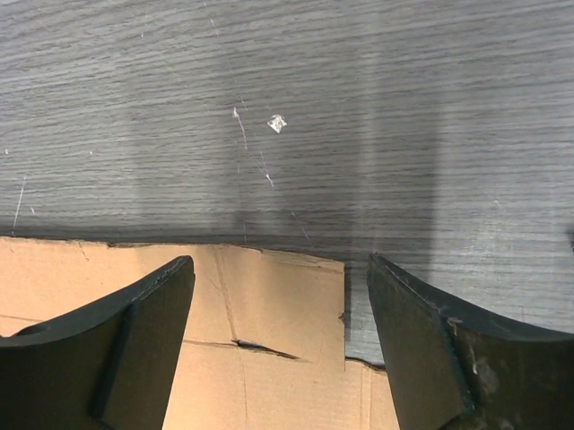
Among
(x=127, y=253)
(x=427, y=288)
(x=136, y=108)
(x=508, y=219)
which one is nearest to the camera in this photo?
(x=427, y=288)

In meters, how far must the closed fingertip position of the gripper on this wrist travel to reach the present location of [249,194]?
0.03

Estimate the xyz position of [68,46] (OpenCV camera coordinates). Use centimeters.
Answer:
(-10.4, -8.4, 16.9)

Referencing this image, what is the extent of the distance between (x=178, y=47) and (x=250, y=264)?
0.10 meters

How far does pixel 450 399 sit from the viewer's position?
0.07m

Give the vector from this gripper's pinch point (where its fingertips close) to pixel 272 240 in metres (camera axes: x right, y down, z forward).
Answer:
(-0.002, -0.008, 0.015)

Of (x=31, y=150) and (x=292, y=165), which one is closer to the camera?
(x=292, y=165)

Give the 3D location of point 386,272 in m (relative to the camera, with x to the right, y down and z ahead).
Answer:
(0.036, 0.019, 0.122)

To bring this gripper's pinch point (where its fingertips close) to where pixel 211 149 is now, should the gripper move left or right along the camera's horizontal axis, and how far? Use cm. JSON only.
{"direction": "left", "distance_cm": 3.0}

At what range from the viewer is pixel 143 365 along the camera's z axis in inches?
3.81

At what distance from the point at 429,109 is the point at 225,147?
86 millimetres

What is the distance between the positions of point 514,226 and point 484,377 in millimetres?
94

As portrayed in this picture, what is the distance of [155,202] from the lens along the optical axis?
17.6cm

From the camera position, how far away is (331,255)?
0.519 ft

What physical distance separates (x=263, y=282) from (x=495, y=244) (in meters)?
0.10

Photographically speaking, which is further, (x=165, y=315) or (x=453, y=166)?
(x=453, y=166)

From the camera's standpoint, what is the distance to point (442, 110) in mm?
132

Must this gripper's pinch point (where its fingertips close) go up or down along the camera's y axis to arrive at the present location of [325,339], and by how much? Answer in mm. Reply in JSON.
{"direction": "down", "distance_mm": 40}

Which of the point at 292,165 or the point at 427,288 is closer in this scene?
the point at 427,288

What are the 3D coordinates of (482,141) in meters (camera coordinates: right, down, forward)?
(0.075, -0.029, 0.131)

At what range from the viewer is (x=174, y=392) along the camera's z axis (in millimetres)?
203

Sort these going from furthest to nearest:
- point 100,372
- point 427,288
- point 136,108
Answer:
point 136,108 > point 427,288 > point 100,372

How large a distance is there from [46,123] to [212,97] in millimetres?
97

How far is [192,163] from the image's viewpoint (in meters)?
0.17

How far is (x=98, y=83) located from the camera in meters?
0.17

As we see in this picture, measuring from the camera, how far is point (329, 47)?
0.14m
